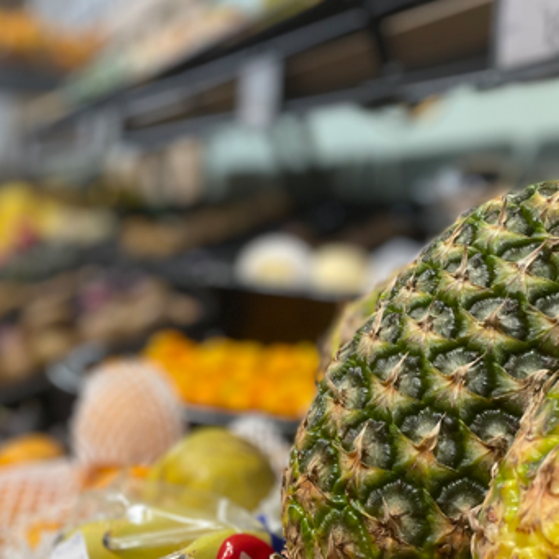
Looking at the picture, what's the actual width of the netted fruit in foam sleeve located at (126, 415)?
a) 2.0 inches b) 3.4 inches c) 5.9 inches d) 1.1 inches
b
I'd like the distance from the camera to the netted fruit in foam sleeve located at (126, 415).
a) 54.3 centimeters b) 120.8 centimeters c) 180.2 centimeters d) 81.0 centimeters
d
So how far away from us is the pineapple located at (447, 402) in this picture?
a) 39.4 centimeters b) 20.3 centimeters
a
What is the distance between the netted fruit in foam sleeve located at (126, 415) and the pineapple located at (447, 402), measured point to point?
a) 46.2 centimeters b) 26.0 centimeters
a
